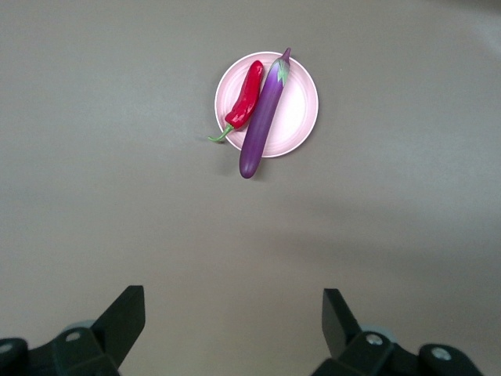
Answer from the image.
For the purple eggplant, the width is 3.4 centimetres.
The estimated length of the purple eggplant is 23.3 centimetres.
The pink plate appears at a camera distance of 59.8 centimetres.
